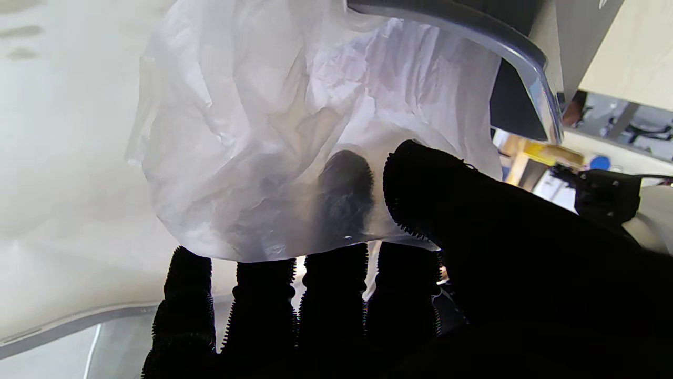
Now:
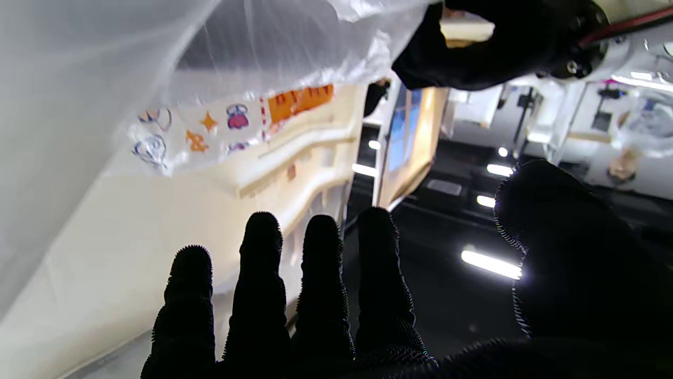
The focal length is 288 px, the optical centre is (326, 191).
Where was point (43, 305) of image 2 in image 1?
[140, 234]
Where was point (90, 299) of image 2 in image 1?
[173, 247]
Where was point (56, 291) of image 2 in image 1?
[155, 227]
